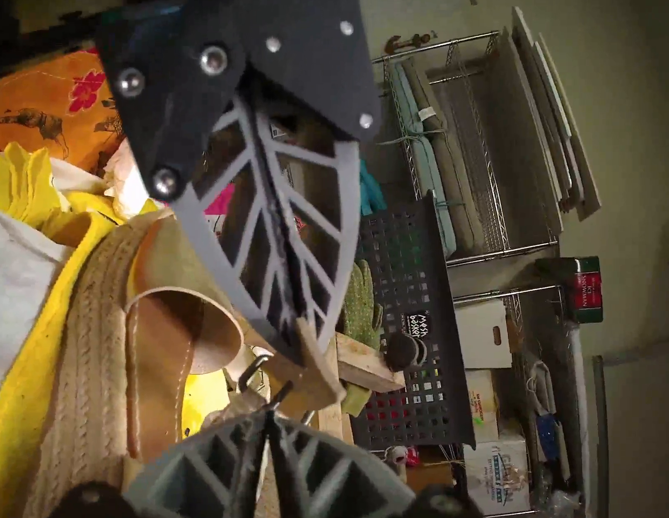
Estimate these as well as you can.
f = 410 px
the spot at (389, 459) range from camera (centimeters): 209.9
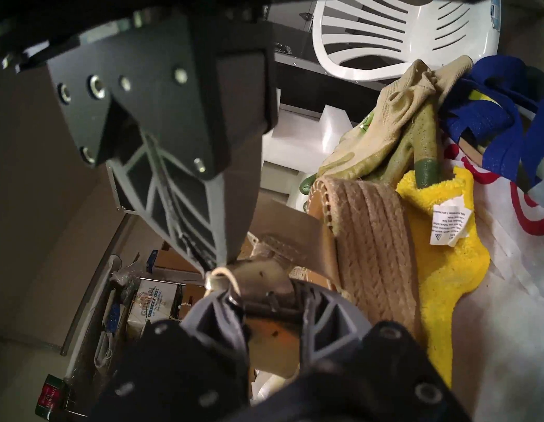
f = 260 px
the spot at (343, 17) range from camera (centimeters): 91.8
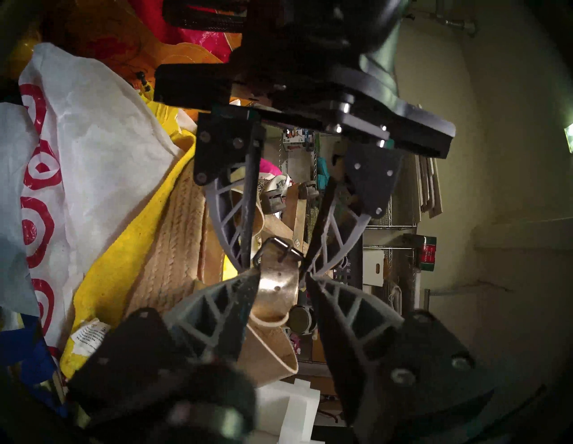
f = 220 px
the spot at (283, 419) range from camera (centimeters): 86.4
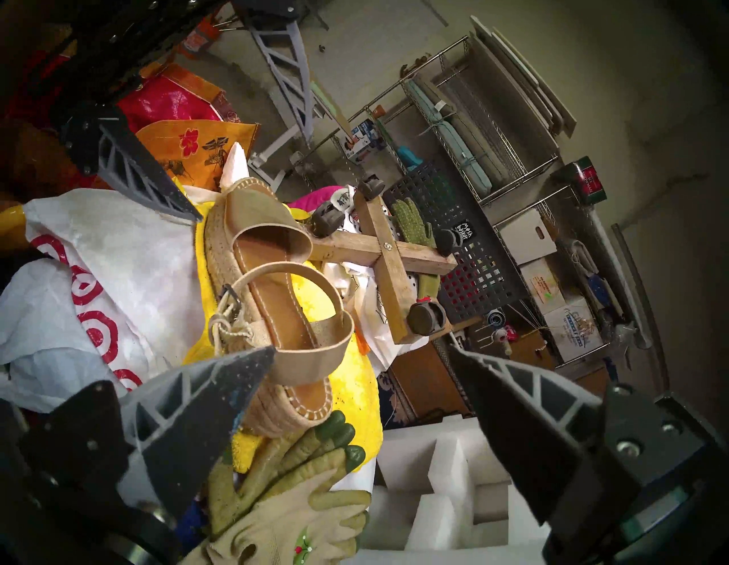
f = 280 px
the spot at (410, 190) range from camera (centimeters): 82.0
